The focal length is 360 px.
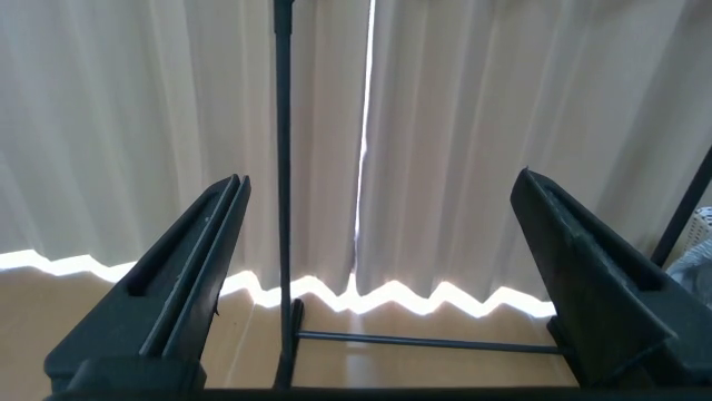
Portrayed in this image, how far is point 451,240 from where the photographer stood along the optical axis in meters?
1.02

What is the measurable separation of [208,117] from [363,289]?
0.63 m

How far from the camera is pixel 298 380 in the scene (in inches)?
33.33

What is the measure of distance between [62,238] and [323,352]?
2.825 feet

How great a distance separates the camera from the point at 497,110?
0.85 m

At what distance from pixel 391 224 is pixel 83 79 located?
0.85 m

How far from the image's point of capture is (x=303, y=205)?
3.229 feet

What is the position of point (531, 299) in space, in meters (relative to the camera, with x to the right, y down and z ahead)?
(0.540, 0.293, 1.073)

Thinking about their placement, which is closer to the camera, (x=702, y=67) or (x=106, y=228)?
(x=702, y=67)

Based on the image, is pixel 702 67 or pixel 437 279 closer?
pixel 702 67

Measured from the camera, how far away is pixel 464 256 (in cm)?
104.6

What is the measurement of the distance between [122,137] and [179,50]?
0.29 m

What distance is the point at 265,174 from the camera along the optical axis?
959 millimetres

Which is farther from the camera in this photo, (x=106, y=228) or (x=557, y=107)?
(x=106, y=228)

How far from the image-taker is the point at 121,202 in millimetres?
1033

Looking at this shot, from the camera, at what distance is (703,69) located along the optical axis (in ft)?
2.53

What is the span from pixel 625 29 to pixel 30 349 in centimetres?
151.6

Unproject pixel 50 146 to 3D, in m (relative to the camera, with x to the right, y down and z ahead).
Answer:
(-0.802, -0.146, 0.962)

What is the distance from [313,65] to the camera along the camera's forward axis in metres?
0.82

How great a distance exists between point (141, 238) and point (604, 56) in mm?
1301

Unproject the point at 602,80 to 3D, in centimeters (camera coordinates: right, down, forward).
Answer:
(56.4, -26.9, 80.0)
